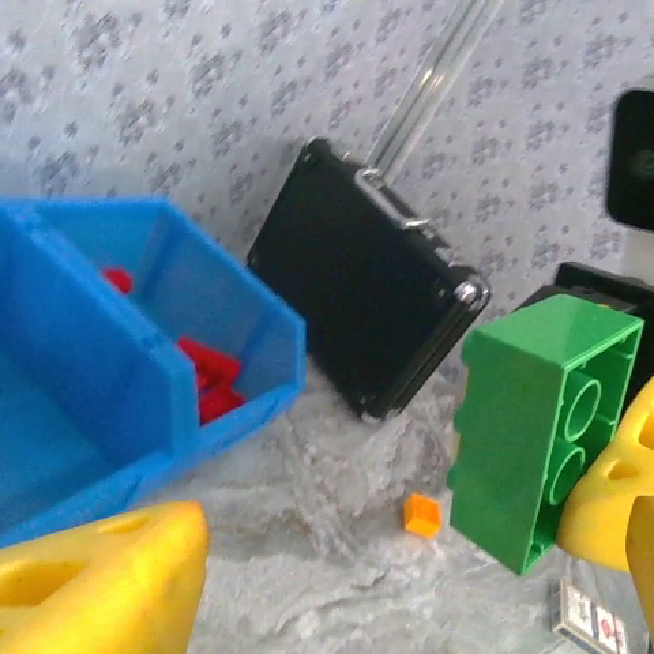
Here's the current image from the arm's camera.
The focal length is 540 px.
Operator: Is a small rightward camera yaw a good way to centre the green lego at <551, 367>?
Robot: yes
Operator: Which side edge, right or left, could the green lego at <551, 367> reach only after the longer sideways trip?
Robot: left
